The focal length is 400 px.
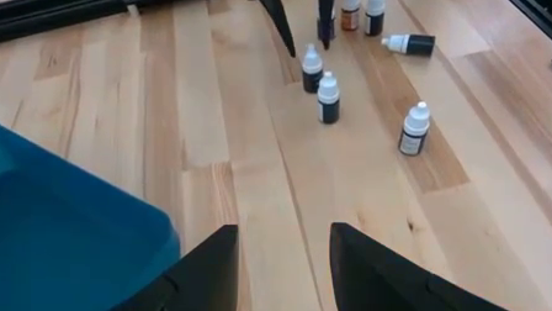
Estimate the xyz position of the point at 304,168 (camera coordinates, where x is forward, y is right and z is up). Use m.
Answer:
(0.333, 0.023, -0.011)

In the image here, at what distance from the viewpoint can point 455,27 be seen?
0.426 metres

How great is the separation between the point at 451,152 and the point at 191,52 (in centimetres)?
29.2

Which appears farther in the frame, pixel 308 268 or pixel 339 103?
pixel 339 103

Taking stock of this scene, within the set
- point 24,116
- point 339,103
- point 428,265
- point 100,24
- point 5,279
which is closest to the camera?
point 428,265

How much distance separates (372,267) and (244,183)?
0.256 metres

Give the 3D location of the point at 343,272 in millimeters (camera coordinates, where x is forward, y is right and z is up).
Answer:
(94, 16, -27)

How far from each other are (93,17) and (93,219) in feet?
1.079

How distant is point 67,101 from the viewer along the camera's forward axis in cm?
42.7

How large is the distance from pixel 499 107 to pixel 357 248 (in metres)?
0.320

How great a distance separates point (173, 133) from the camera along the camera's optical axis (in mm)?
376

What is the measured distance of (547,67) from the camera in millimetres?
375

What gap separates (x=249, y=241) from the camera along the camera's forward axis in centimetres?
29.6

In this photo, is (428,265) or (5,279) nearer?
(428,265)

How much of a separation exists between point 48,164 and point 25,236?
70mm

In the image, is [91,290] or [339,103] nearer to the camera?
[91,290]

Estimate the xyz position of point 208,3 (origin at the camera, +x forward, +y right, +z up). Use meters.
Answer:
(0.520, -0.088, 0.196)

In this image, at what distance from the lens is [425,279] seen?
0.241ft

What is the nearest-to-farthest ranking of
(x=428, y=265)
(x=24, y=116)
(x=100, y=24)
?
1. (x=428, y=265)
2. (x=24, y=116)
3. (x=100, y=24)

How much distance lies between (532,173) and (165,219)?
0.268 m

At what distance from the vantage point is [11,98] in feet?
1.455

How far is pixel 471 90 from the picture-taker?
1.206 feet

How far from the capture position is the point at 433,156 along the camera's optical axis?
1.072ft
